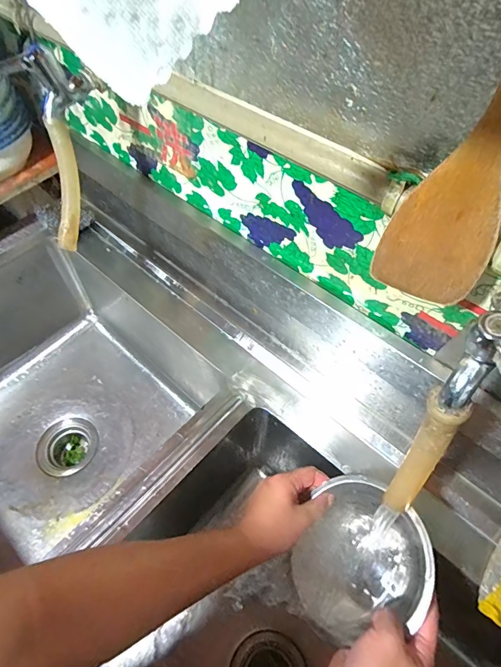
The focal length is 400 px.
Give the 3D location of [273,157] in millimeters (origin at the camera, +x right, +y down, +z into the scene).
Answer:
(25, -188, 429)

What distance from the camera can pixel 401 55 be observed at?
0.937 feet

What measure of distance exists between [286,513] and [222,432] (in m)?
0.146

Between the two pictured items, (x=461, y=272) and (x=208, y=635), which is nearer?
(x=461, y=272)

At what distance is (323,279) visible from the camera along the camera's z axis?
50.2cm

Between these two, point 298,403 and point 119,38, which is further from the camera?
point 298,403

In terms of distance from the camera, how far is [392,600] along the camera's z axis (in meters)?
0.402

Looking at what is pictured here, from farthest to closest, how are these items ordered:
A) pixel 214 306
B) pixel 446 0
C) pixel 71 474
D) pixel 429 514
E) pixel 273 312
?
pixel 71 474
pixel 214 306
pixel 273 312
pixel 429 514
pixel 446 0

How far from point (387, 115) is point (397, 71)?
31 mm

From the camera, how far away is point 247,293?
1.893 ft

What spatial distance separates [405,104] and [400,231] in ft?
0.306

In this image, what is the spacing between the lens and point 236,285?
582 millimetres

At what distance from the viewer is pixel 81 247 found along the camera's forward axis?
0.796 m

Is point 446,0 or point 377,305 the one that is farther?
point 377,305

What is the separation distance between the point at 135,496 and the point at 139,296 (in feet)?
1.851

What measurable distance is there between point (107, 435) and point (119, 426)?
27 mm

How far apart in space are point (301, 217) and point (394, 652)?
1.358 ft

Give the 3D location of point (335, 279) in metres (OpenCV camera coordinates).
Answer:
(0.103, -0.066, 0.485)

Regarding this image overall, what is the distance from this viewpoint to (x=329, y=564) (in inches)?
17.37

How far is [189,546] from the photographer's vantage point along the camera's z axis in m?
0.362

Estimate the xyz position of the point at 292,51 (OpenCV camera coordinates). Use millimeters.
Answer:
(36, -239, 339)

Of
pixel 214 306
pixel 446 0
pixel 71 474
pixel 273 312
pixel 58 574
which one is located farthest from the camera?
pixel 71 474

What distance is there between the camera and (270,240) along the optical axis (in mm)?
523
